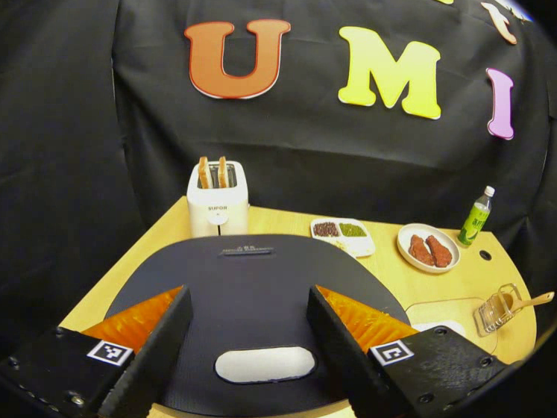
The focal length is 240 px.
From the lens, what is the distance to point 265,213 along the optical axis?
0.635 meters

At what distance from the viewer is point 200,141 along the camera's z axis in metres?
0.613

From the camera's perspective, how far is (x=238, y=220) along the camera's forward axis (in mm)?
423

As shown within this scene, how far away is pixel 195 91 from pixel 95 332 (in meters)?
0.655

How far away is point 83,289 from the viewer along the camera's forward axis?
0.592m

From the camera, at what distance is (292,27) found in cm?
44.8

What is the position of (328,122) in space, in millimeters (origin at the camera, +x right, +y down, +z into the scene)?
(134, -251, 572)

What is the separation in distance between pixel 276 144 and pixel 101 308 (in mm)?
594

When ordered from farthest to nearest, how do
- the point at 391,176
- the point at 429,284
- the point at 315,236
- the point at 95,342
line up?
the point at 391,176
the point at 315,236
the point at 429,284
the point at 95,342

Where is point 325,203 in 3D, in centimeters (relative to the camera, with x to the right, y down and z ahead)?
(13.8, -1.7, 68.6)

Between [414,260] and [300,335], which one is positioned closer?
[300,335]

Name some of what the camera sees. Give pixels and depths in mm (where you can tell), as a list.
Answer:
- rice cooker (244, 298)
- white toaster (217, 204): 399 mm
- bench (452, 283)
- wire chopstick holder (496, 310)
- green bottle (476, 216)
- wooden spoon (541, 299)

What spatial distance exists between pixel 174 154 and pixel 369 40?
0.680m

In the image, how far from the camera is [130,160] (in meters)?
0.657

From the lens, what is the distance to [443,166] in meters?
0.599

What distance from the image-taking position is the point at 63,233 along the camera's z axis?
51.6 cm

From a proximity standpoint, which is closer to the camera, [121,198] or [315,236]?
[315,236]

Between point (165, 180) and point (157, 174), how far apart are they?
33 millimetres
